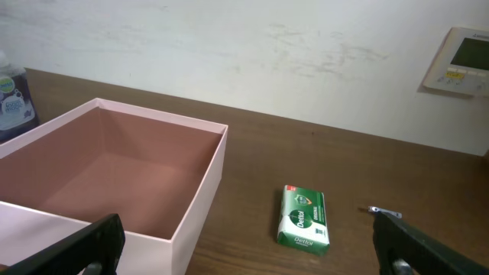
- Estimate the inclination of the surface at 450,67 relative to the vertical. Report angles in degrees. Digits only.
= 5
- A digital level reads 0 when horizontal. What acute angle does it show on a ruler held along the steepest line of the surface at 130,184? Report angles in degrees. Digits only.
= 1
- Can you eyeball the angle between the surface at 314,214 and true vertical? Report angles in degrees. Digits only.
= 88
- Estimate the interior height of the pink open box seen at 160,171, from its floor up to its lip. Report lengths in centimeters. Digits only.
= 9.1
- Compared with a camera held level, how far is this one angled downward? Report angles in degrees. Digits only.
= 29
